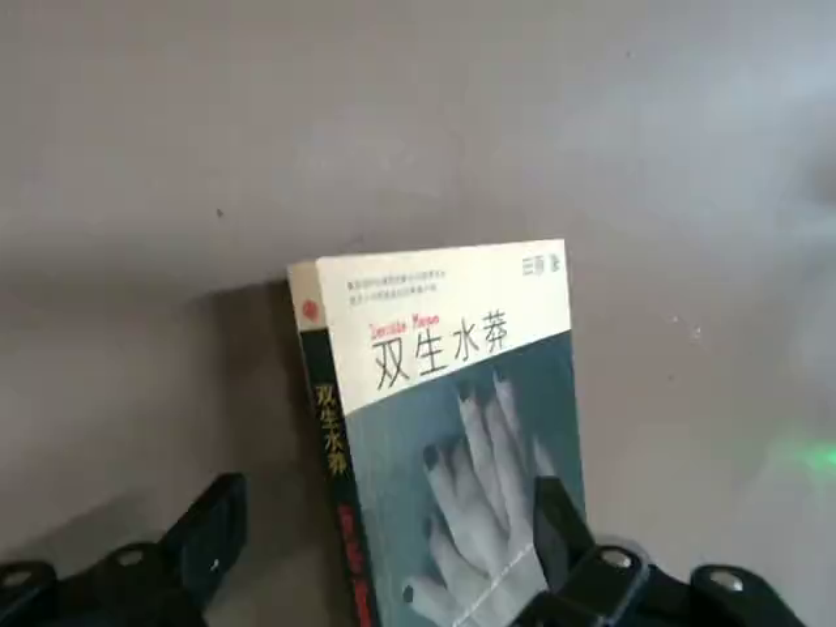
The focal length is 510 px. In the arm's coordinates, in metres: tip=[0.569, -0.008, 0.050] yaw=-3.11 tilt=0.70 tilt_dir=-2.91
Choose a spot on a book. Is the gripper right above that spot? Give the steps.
Book: pixel (436, 352)
Where the gripper would land: (370, 475)
Offset right in the picture ≈ 0.038 m
Offset up in the picture ≈ 0.039 m
Picture right, in the arm's axes = (cos(yaw), sin(yaw)) = (cos(-3.11), sin(-3.11)) = (-1.000, -0.032)
Picture up, in the arm's axes = (-sin(yaw), cos(yaw)) = (0.032, -1.000)
Move = offset right × picture right + offset up × picture up = 0.038 × (-1.000, -0.032) + 0.039 × (0.032, -1.000) = (-0.037, -0.040) m
Goal = tip + move = (0.569, -0.008) + (-0.037, -0.040) = (0.532, -0.048) m
Length of the move = √((-0.037)² + (-0.040)²) = 0.054 m
Lined up (within 0.02 m)? 0.054 ≥ 0.02, so no
